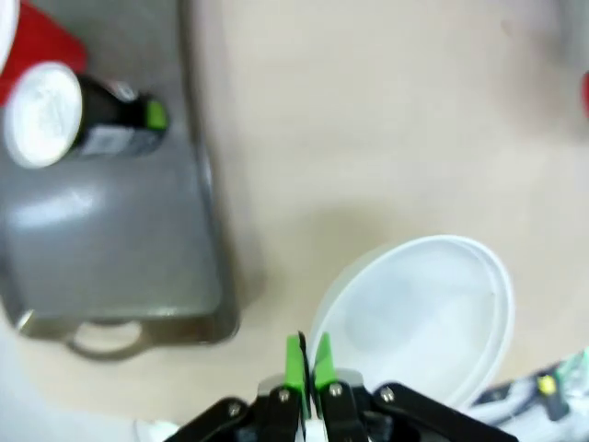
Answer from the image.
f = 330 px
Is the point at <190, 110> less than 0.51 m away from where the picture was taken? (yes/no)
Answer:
Yes.
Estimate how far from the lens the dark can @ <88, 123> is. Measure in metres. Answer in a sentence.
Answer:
The z-distance from the camera to the dark can @ <88, 123> is 0.132 m.
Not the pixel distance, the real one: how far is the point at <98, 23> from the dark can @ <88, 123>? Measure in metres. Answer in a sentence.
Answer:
The Euclidean distance from the point at <98, 23> to the dark can @ <88, 123> measures 0.165 m.
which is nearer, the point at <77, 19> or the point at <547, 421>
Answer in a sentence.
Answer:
Of the point at <77, 19> and the point at <547, 421>, the shallower in depth is the point at <77, 19>.
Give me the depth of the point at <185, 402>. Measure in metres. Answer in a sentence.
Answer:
The point at <185, 402> sits 0.297 m from the camera.
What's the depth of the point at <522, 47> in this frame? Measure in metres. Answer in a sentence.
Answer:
From where the picture was taken, the point at <522, 47> is about 0.208 m away.
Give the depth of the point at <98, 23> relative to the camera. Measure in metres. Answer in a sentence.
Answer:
From the lens, the point at <98, 23> is about 0.213 m away.
